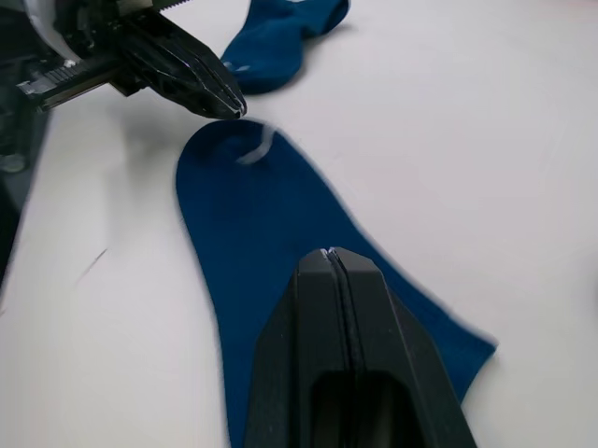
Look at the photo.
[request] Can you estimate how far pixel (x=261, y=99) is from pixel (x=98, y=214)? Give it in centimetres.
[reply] 13.4 cm
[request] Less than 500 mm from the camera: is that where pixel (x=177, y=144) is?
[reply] yes
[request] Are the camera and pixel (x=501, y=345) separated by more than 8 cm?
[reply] yes
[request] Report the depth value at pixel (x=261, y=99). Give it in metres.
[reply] 0.262 m
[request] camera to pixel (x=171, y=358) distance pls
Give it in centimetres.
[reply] 14.0 cm
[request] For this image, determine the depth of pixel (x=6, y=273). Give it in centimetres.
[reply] 17.4 cm
